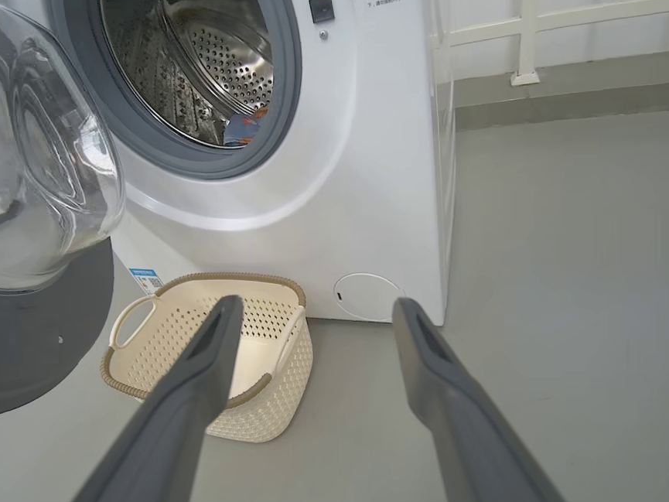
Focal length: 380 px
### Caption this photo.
Open washing machine with a laundry basket below

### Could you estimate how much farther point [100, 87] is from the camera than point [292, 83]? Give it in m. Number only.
0.072

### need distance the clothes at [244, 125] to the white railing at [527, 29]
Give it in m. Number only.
0.820

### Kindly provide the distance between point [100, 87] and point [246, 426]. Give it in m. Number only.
0.476

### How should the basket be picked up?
Grip it by a handle or the rim and lift it gently, keeping it level.

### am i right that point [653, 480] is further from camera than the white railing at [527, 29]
no

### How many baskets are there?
There is one basket.

